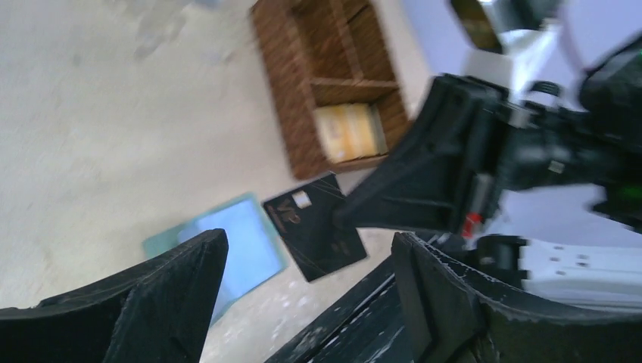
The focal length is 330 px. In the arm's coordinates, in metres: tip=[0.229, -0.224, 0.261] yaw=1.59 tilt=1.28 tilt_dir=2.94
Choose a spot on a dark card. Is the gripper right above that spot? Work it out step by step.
Dark card: at (326, 249)
Going straight down, the gripper lands at: (176, 277)
Gap right in the picture ~ 0.066 m
Gap up in the picture ~ 0.013 m
Picture right, in the arm's axes = (cos(yaw), sin(yaw)) = (cos(1.59), sin(1.59)) = (-0.019, 1.000)
Picture up, in the arm's axes = (-sin(yaw), cos(yaw)) = (-1.000, -0.019)
Move = gap right * picture right + gap up * picture up = 0.066 * (-0.019, 1.000) + 0.013 * (-1.000, -0.019) = (-0.014, 0.066) m
Target = tip + move = (0.229, -0.224) + (-0.014, 0.066) = (0.215, -0.158) m
Length of the move = sqrt((-0.014)**2 + 0.066**2) = 0.067 m
Lined up (within 0.02 m)? 0.067 >= 0.02, so no
